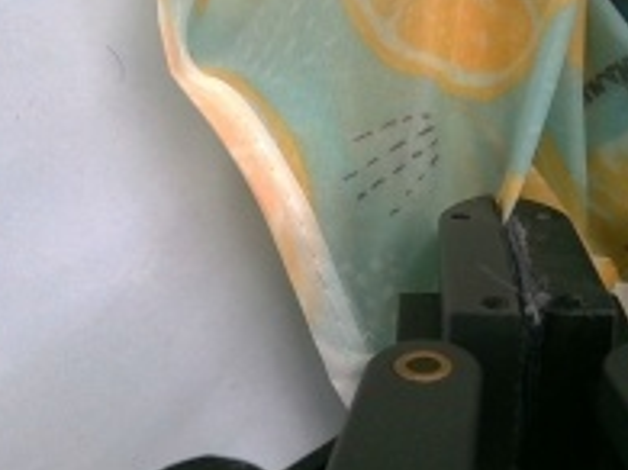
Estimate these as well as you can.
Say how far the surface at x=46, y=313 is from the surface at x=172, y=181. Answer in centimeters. ~2.8 cm
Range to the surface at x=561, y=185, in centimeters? Estimated at 10.7 cm.
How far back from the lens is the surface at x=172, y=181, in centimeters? It's 12.0 cm away.
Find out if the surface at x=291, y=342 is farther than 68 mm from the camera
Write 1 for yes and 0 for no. 1
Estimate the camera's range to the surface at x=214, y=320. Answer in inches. Looks like 4.5 in.
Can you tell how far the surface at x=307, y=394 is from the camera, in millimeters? Roughly 114 mm.
